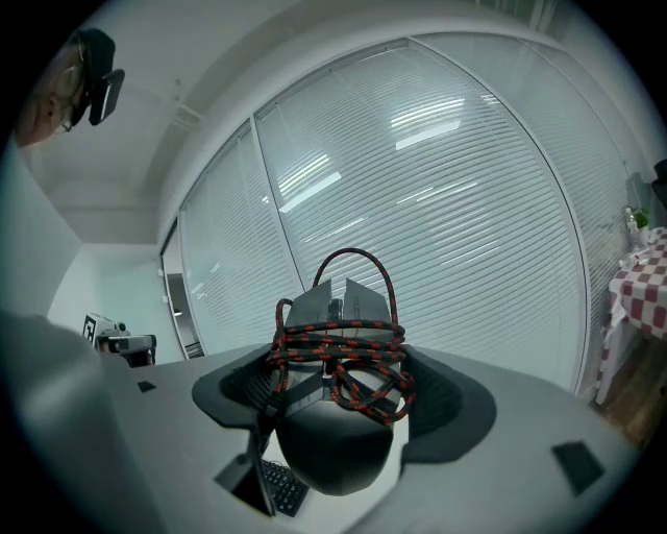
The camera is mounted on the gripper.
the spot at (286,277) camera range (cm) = 68.3
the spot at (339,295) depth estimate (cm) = 59.5
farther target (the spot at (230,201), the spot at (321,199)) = spot at (230,201)
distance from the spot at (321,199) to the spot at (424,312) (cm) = 58.4
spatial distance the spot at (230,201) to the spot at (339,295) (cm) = 88.3
